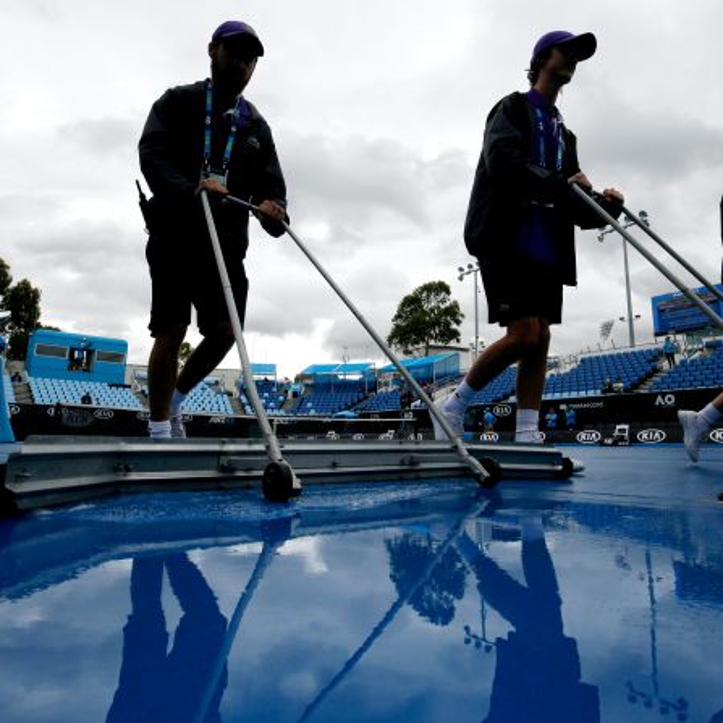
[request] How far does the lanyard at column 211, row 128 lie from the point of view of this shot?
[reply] 2.72 metres.
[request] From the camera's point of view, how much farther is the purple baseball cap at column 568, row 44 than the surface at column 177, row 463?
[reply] 0.71 metres.
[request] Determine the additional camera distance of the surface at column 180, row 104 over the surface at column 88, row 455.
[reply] 0.67 metres.
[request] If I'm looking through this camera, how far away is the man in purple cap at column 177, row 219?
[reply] 2.67 metres.
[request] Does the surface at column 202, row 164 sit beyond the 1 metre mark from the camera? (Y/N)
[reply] Y.
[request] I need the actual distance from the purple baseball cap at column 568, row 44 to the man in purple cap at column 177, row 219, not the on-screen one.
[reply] 1.93 metres.
